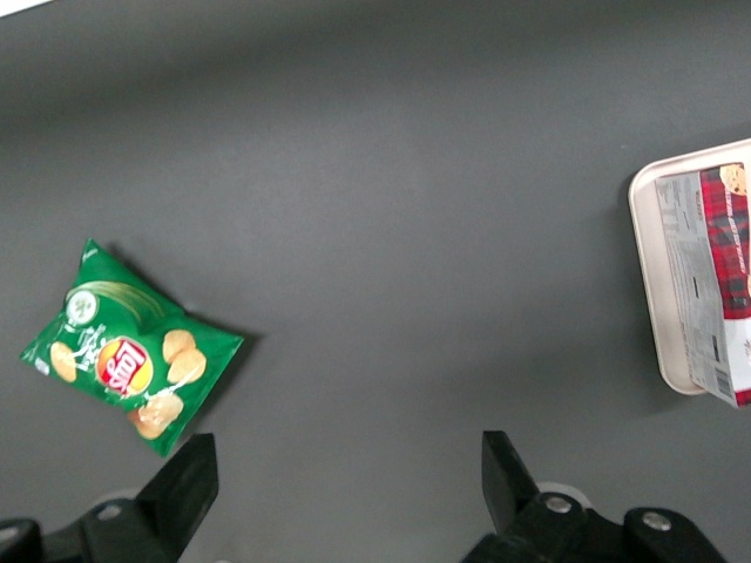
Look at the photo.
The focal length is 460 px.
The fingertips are 0.359 metres off the tabletop.
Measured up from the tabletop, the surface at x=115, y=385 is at 0.056 metres.
